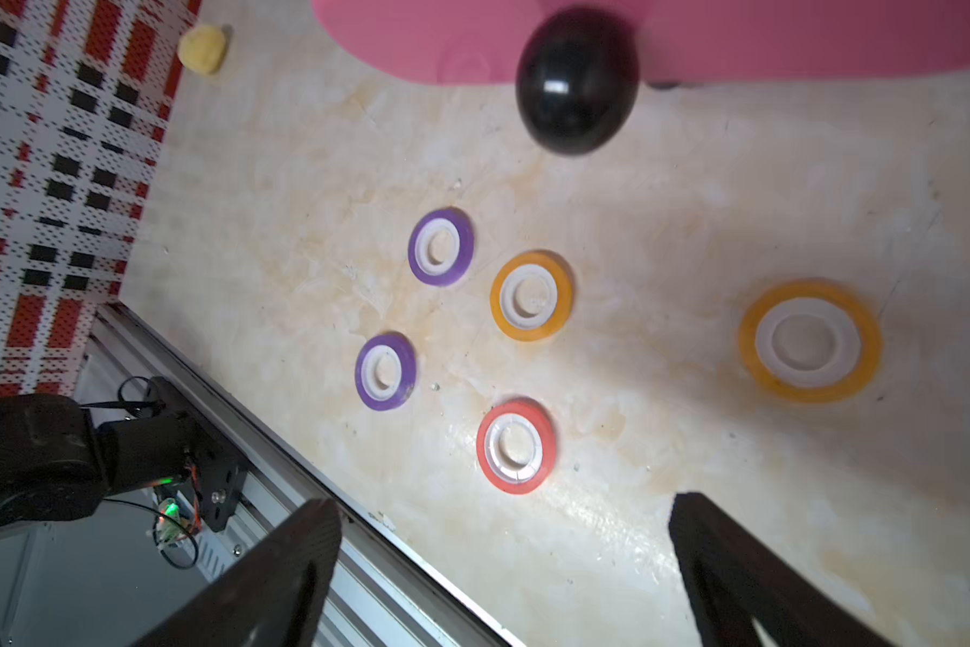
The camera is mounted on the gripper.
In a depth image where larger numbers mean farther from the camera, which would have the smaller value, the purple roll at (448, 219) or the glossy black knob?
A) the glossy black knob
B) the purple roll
A

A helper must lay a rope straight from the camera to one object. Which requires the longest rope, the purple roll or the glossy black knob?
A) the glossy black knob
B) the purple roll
B

